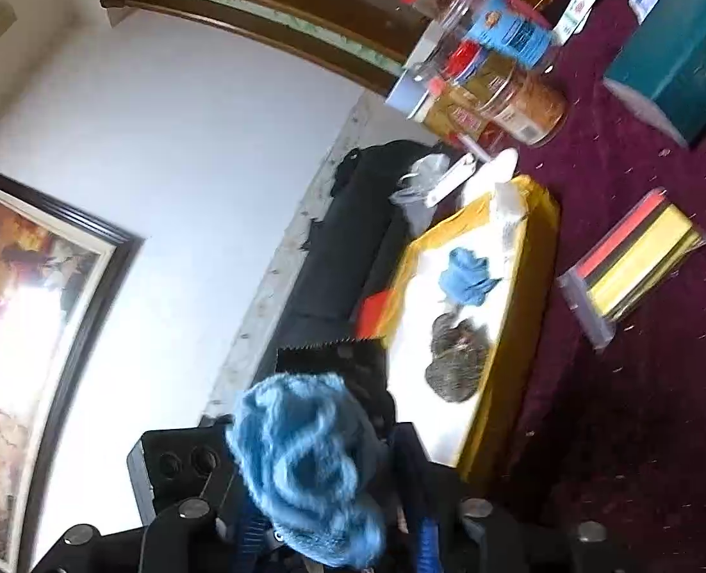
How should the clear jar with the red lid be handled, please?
Grip it gently but firmly around its sides and keep it upright.
Straight-line distance, the fluffy blue cloth at <309, 468> to the spot at <382, 298>? Report lengths in cm.
Estimated: 110 cm.
I need to know which is nearer the camera, the spot at <72, 438> or the spot at <462, 45>.
The spot at <462, 45> sits closer.
Give the depth of the fluffy blue cloth at <309, 468> relative to the camera. Report lengths in cm.
It's about 8 cm away.
What is the direct line distance between the spot at <45, 100> and the spot at <621, 239>? Report lengths in cm.
Best guess: 234 cm.
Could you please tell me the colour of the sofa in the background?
Black or dark grey
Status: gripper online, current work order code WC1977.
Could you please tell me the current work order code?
WC1977
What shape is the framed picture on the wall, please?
Rectangular
